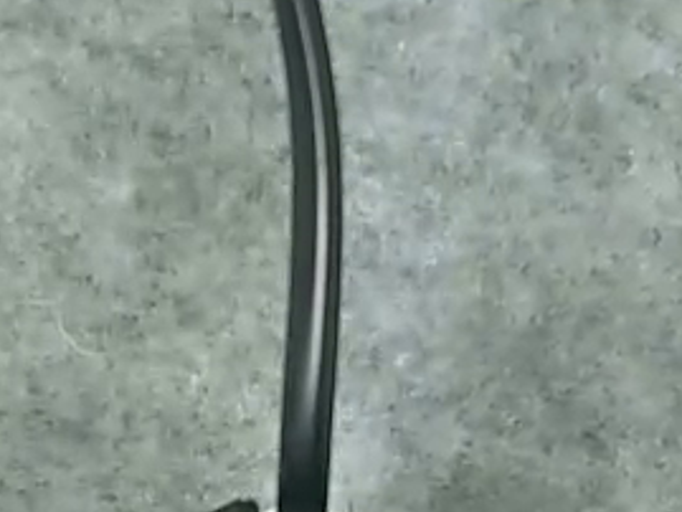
- What's the spatial distance between the point at (x=145, y=386) and the point at (x=252, y=437) (centimetres)? Tell me briefly.
- Somewhere around 1.8 cm.
- Give me the depth of the point at (x=145, y=386). I need it in centimetres. Tell me briefly.
- Approximately 17.2 cm.
- Guess how far the point at (x=437, y=361) is from the lens. I need it in centimetres. Tell me briefly.
- Roughly 17.1 cm from the viewpoint.
- What's the range from the camera to the point at (x=252, y=437) (centimetres)? Tell me briefly.
- The point at (x=252, y=437) sits about 17.1 cm away.
- Is the point at (x=635, y=234) less than 42 cm from the camera? (yes/no)
- yes
- How far back from the lens is the point at (x=444, y=92) (centimetres)? Tell me briefly.
- Estimated at 17.5 cm.
